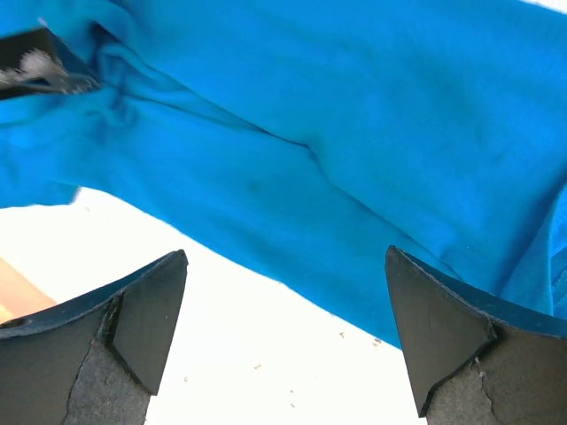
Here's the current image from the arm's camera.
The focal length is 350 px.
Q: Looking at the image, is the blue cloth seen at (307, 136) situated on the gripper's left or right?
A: Right
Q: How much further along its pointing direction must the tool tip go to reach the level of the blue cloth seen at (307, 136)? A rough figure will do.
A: Around 4 inches
